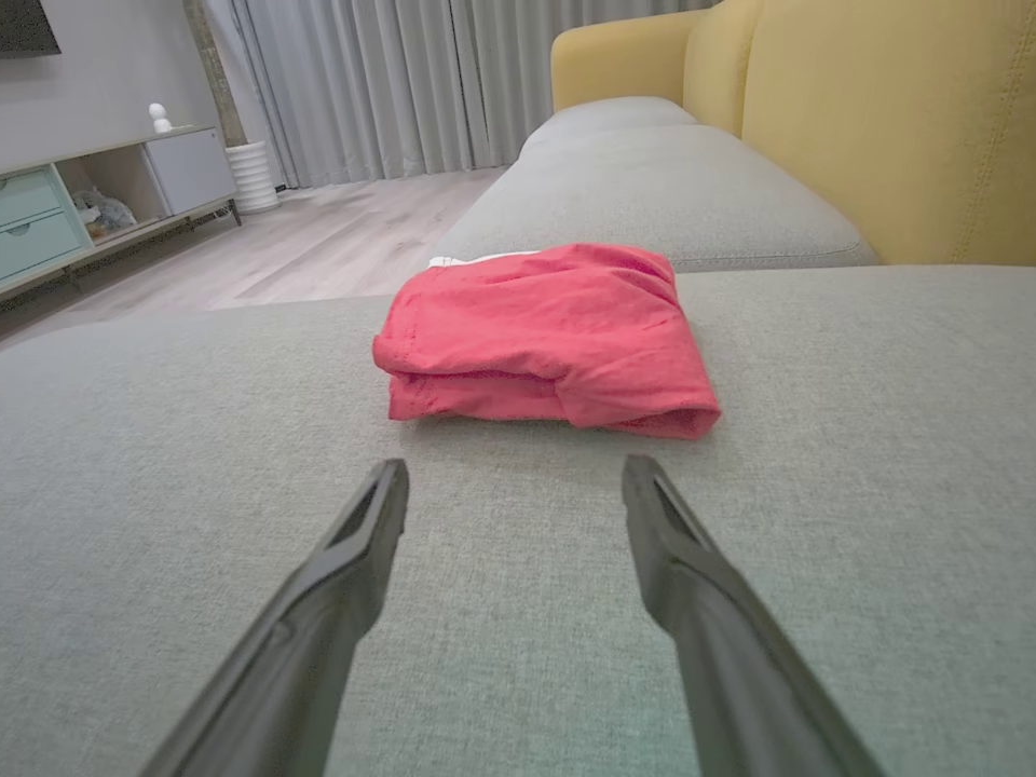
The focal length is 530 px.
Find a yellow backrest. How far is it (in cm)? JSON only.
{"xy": [984, 120], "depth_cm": 46.3}
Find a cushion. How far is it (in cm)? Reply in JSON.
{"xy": [667, 190], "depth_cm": 73.5}
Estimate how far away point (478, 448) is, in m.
0.251
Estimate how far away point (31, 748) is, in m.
0.172
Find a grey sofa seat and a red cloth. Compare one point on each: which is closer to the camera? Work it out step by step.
Grey sofa seat: at (936, 481), depth: about 20.4 cm
Red cloth: at (533, 336), depth: about 24.4 cm
Depths: 20.4 < 24.4
Answer: grey sofa seat
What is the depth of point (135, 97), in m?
2.567
